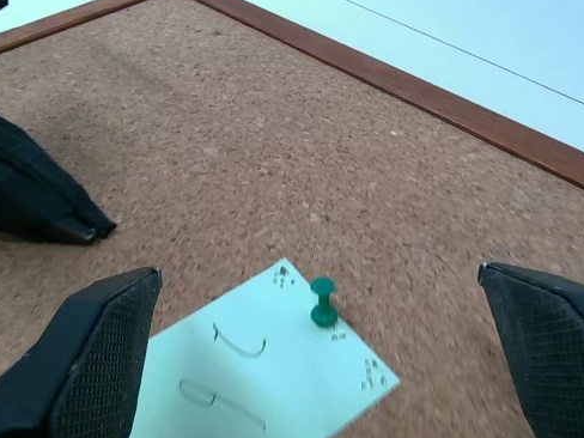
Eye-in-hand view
Let me check the distance from pixel (542,326) to the green pushpin at (324,302). In inches, please. Just the number. 2.4
how far between pixel (383,79) and pixel (335,266)
In inches, please. Just the number. 4.3
How far back from the green pushpin at (324,302) is pixel (383,79) along the optical axis, in inches? Just the number. 3.5
Depth reading at pixel (231,289), in inches? Just the number. 5.6
camera to pixel (450,369) distance pls
In inches, please. Just the number. 4.9
